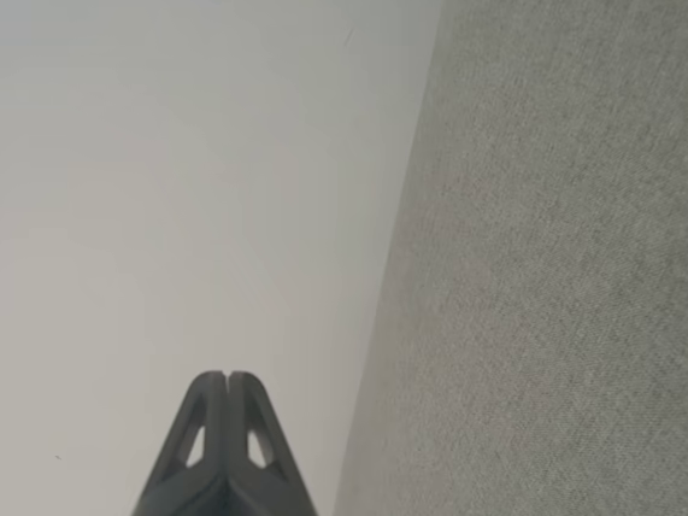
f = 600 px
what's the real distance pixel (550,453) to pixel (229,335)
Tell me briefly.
roughly 17 in
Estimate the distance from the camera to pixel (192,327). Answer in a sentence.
That's 24 in.
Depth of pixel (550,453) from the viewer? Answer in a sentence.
It's about 9 in away.
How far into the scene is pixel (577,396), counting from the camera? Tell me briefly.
Estimated at 8 in.
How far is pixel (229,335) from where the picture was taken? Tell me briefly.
Maybe 24 in.
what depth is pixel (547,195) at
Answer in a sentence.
That's 9 in.
